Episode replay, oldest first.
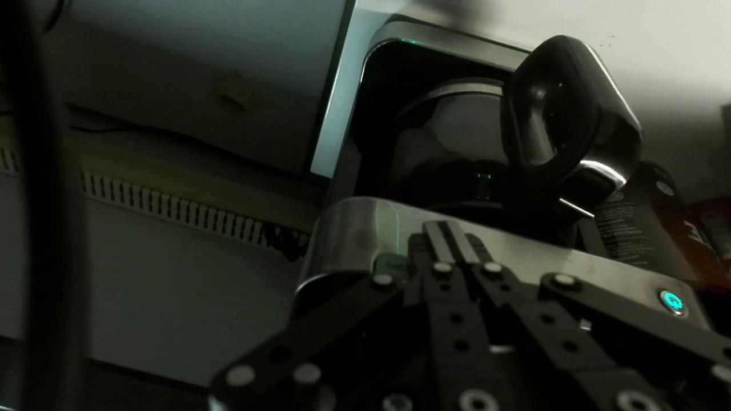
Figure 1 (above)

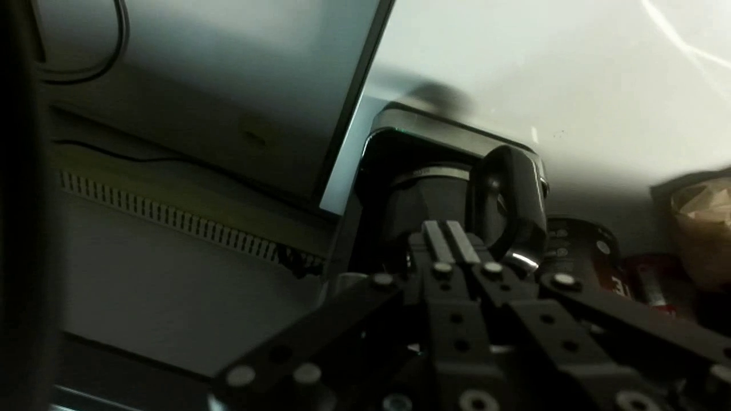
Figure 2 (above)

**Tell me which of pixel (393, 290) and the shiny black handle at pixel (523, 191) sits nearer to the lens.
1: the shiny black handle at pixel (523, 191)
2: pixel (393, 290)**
2

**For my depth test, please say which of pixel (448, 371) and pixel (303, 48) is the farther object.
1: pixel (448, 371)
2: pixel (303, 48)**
2

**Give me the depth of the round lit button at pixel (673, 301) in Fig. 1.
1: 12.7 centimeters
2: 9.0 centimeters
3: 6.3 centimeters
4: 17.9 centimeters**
4

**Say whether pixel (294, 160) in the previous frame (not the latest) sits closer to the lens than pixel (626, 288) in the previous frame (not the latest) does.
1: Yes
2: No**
2

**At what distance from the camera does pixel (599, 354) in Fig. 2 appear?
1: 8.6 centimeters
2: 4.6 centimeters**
1

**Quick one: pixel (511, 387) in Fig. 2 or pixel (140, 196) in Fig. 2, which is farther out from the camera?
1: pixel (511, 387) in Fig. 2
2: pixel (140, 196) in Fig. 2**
2

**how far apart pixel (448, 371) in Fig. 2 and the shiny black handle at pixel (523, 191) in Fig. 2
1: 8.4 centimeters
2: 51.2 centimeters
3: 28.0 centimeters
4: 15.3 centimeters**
3

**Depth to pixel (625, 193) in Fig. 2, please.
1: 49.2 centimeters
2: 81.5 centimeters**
1

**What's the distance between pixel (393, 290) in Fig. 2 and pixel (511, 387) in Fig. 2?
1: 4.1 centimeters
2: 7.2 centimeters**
1

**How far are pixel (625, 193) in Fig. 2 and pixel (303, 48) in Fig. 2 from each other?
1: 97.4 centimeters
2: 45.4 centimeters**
2

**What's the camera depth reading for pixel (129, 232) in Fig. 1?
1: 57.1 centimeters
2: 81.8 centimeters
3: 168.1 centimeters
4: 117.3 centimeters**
1

